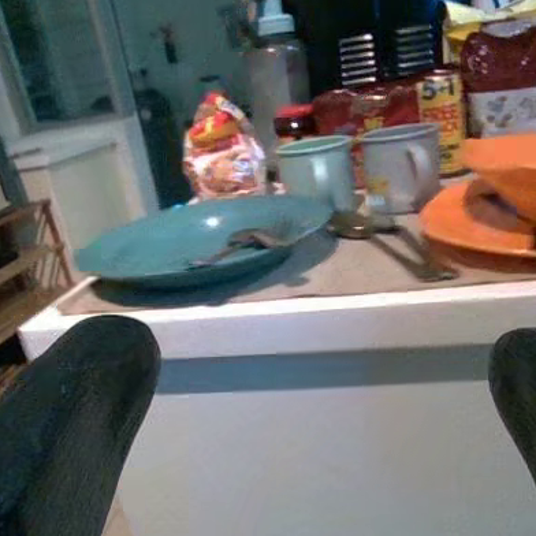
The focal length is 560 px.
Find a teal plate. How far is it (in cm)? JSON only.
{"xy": [201, 238], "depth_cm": 60.2}
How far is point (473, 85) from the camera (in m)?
0.664
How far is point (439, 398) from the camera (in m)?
0.428
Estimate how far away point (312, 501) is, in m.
0.499
